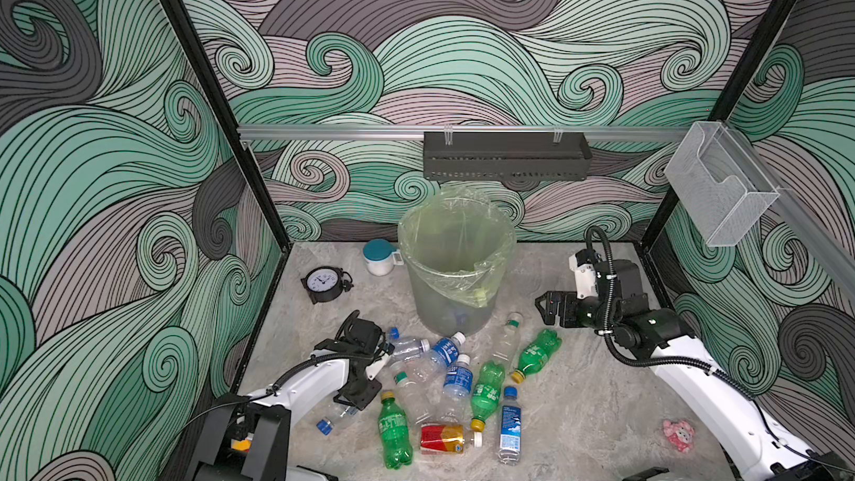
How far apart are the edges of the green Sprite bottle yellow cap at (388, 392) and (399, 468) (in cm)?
16.2
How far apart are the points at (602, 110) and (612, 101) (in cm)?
2.9
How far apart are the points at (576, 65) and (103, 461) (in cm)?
118.4
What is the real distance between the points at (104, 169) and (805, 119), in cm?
126.4
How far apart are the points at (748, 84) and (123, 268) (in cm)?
132.2
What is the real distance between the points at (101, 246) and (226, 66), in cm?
49.2
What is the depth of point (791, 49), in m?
0.751
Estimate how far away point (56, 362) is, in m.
0.549
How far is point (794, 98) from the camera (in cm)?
74.8
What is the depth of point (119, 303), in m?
0.654
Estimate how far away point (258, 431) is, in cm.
43.8
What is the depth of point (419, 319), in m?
1.046
